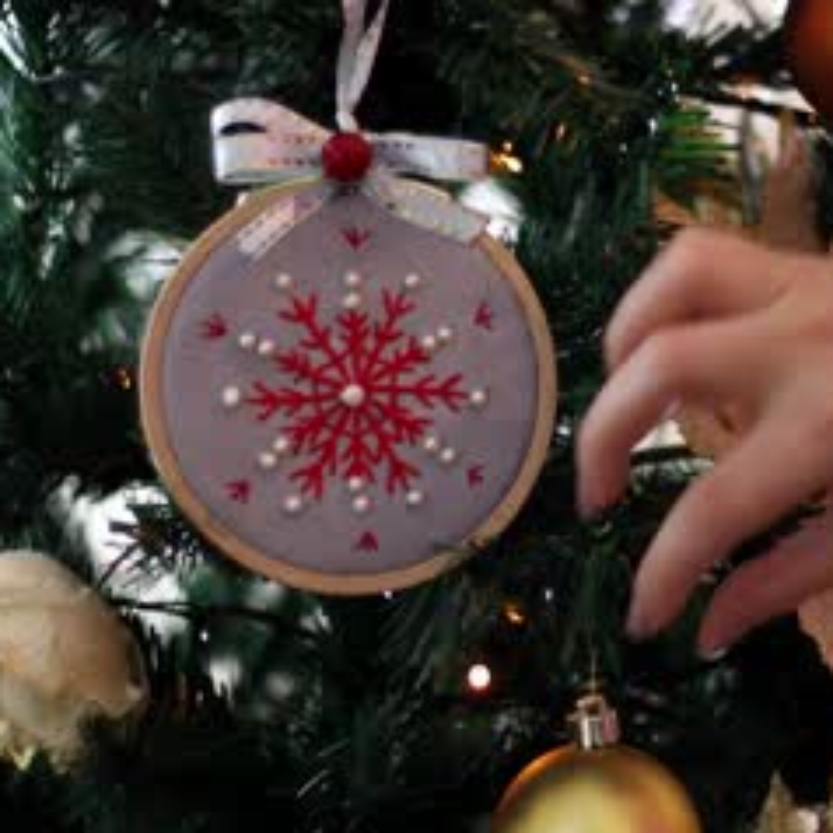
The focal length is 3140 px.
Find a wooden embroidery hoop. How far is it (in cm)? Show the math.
Position in the image: (299, 568)
Edge pixels: (141, 365), (537, 477)
Size in pixels = √((537 - 141)² + (477 - 365)²) = 412 px
Actual size ≈ 11.1 cm
Distance = focal length × actual size / size in pixels = 3140 × 11.1 / 412 = 84.6 cm
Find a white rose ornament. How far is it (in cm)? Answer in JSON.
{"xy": [26, 652], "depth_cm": 86.6}
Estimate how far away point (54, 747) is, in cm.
87.1
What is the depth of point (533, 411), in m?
0.871
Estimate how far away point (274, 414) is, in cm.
86.5
